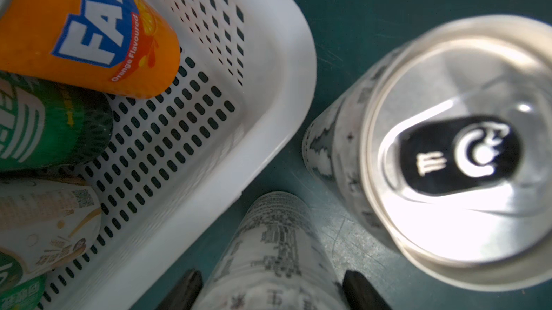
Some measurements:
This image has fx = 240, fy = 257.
**Measuring sideways from the orange Fanta can at <41, 14>, which edge of the frame, right or left, could a ruler reach in the shortest distance?
Options: right | left**
left

**Which direction, right or left, would a camera pan that heads away from the orange Fanta can at <41, 14>?
Options: left | right**
right

